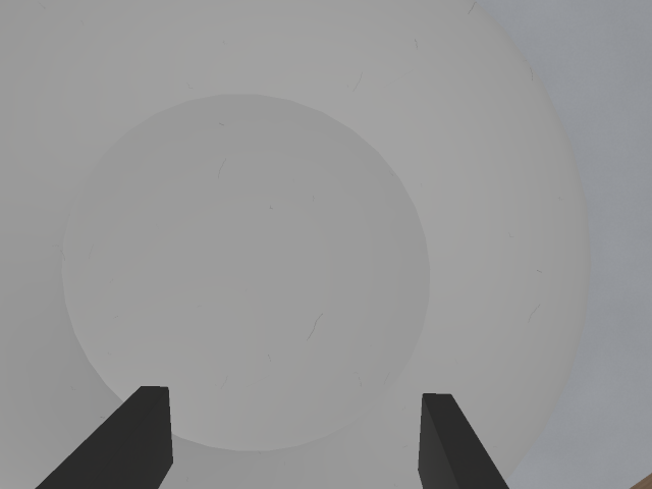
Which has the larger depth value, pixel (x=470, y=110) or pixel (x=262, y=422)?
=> pixel (x=262, y=422)
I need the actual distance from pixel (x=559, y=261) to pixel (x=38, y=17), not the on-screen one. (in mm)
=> 197
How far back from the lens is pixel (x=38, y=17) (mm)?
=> 127
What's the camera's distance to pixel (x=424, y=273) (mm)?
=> 154
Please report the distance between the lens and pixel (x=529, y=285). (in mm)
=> 144
